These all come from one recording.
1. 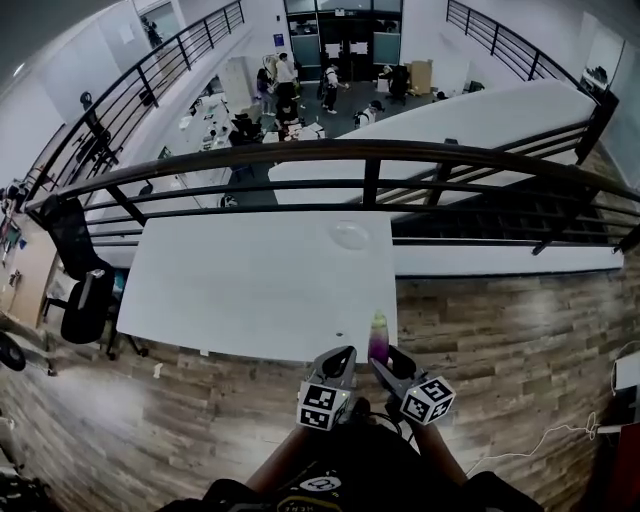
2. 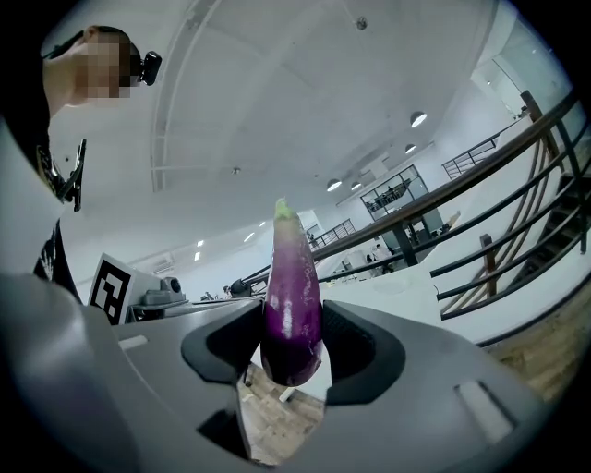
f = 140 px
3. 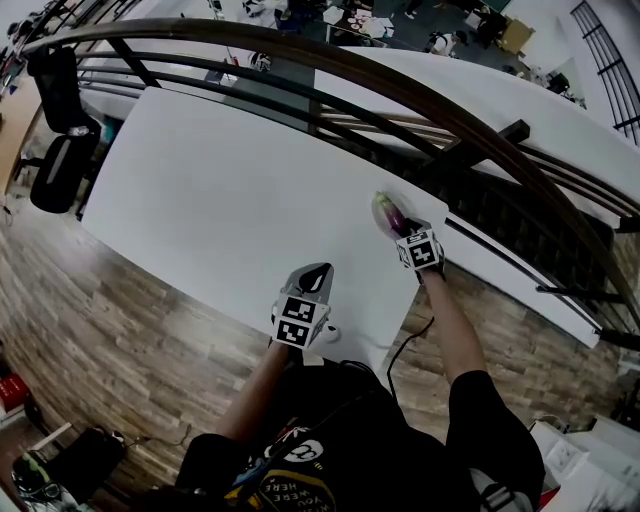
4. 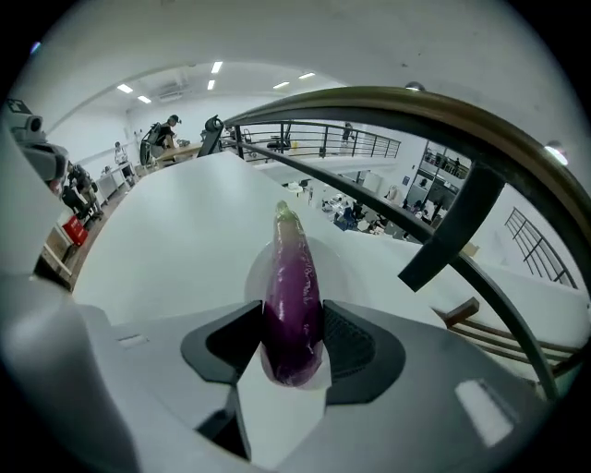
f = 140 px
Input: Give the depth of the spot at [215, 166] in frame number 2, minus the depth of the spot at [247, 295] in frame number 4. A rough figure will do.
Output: 272 centimetres
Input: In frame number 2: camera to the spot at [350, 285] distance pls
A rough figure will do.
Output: 80 centimetres
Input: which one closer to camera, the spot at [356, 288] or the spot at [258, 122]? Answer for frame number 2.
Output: the spot at [356, 288]
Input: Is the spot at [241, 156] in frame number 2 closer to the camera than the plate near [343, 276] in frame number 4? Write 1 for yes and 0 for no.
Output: 0
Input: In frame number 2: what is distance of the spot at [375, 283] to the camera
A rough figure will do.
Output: 66 centimetres
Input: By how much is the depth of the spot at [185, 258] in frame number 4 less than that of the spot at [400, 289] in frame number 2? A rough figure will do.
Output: 27 centimetres
